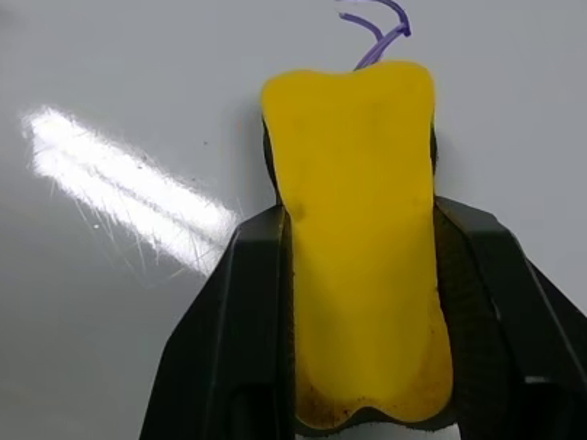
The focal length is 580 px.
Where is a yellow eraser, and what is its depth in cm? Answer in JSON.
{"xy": [347, 132], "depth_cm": 10.6}
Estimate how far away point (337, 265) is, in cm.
9.7
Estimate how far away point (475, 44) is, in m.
0.142
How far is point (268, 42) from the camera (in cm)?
14.2
